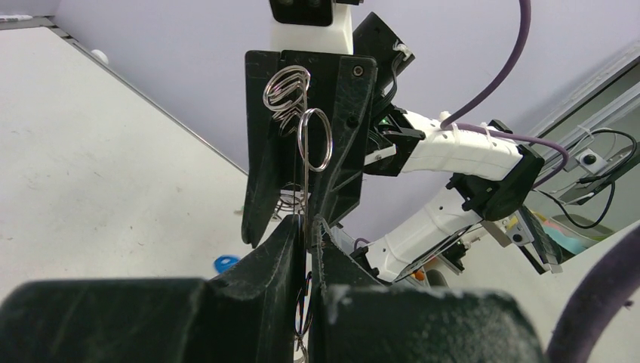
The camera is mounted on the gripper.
The distance between the camera and the spot at x=411, y=137 comes out to three hundred thirty-nine millimetres.
The scene depth at the spot at x=589, y=26 is six hundred fifty-seven millimetres.
Going straight from the spot at x=60, y=173 to the spot at x=223, y=142 covers three hundred ninety-nine millimetres.
The spot at x=605, y=30 is farther from the camera than the spot at x=60, y=173 by two hundred twelve millimetres.
The estimated depth of the spot at x=97, y=97 from the camera is six hundred two millimetres.
